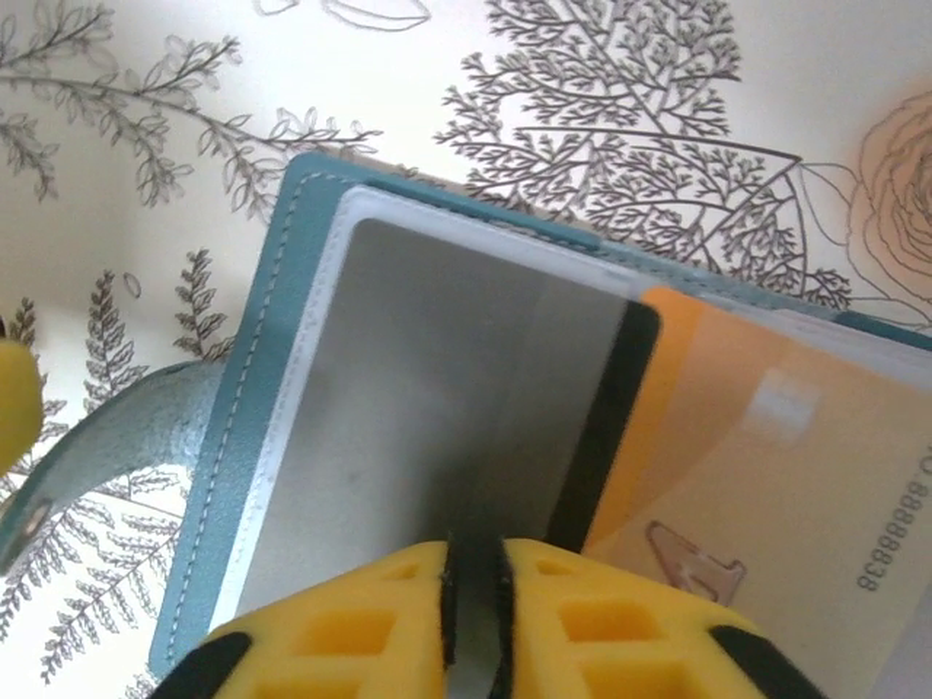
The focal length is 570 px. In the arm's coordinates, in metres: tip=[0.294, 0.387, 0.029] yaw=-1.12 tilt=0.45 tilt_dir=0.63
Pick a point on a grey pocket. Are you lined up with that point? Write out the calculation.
Grey pocket: at (379, 393)
Going straight down, the gripper lands at: (479, 554)
Offset right in the image ≈ -0.017 m
Offset up in the image ≈ 0.028 m
Image right, in the arm's axes = (cos(yaw), sin(yaw)) = (cos(-1.12), sin(-1.12)) = (0.436, -0.900)
Image up, in the arm's axes = (-sin(yaw), cos(yaw)) = (0.900, 0.436)
Move = offset right × image right + offset up × image up = -0.017 × (0.436, -0.900) + 0.028 × (0.900, 0.436) = (0.018, 0.028) m
Goal = tip + move = (0.294, 0.387) + (0.018, 0.028) = (0.312, 0.415) m
Distance to move = √(0.018² + 0.028²) = 0.033 m
Lined up (within 0.02 m)? 0.033 ≥ 0.02, so no
